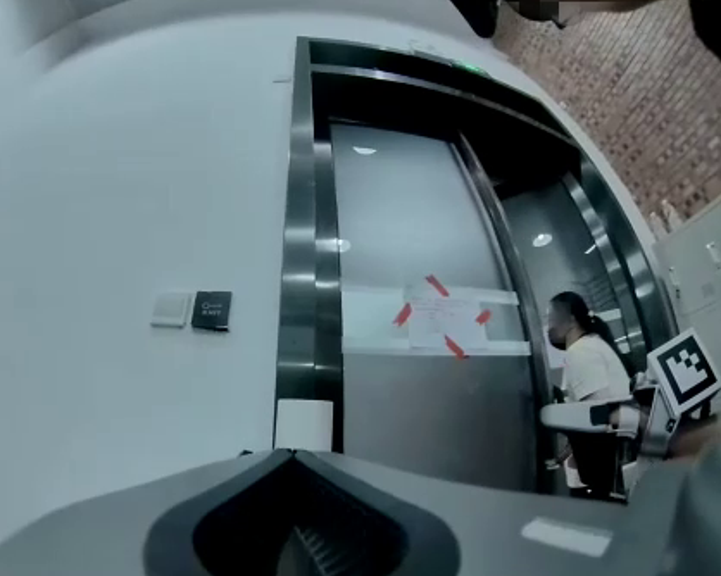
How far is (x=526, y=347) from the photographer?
3.006 ft

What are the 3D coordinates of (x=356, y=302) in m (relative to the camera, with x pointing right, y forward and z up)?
(-0.012, 0.817, -0.045)

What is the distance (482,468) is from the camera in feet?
2.25

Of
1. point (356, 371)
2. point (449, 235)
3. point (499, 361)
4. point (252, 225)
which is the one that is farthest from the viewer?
point (449, 235)

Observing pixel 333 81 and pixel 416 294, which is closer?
pixel 416 294

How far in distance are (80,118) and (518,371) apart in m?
2.25

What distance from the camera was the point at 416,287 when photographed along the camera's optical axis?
906 millimetres

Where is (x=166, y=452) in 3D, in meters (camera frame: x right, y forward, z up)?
(-0.360, 0.346, -0.320)

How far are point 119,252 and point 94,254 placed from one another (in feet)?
0.29

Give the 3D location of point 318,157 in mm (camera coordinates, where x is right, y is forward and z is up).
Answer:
(-162, 1085, 572)

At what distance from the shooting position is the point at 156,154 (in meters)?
0.67

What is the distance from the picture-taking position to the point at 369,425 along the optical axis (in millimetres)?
660

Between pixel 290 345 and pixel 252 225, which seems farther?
pixel 252 225

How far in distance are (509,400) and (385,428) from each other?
1.505 ft

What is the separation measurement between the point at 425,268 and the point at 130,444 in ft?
3.27

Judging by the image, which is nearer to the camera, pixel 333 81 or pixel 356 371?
pixel 356 371

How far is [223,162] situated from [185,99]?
1.913ft

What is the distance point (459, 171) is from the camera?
1326mm

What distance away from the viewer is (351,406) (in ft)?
2.20

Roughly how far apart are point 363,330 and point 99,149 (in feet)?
3.99

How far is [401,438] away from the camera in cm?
66.6

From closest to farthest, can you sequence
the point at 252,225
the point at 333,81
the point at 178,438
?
the point at 178,438, the point at 252,225, the point at 333,81

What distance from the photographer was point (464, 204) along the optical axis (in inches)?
47.13
